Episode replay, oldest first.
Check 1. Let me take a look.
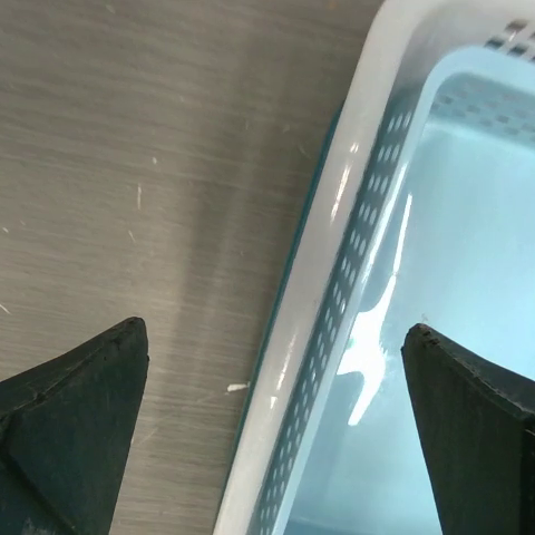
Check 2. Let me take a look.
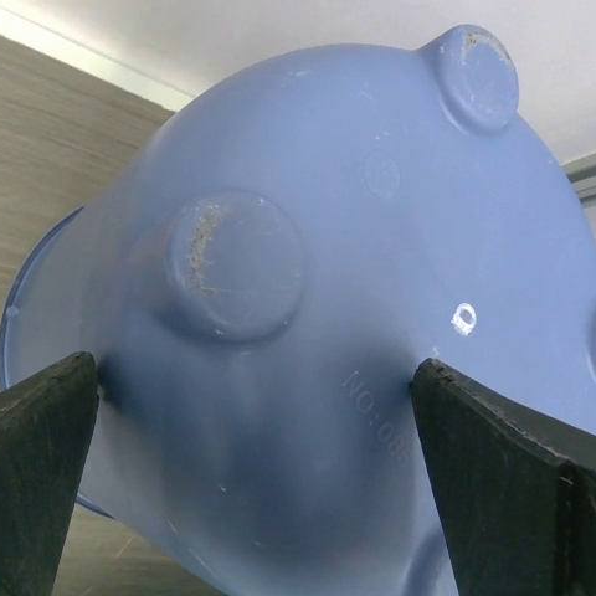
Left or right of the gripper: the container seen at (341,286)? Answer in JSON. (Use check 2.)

{"value": "right"}

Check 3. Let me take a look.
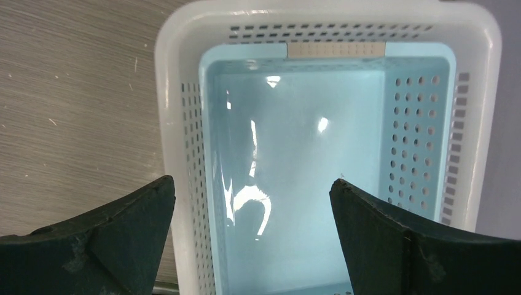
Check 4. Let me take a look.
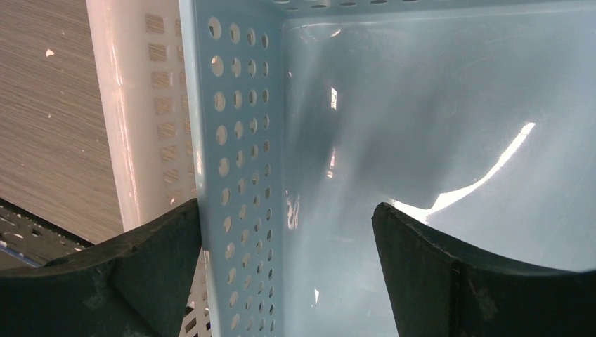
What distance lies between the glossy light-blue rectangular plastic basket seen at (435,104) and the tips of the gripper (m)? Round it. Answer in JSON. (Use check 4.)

{"value_m": 0.13}

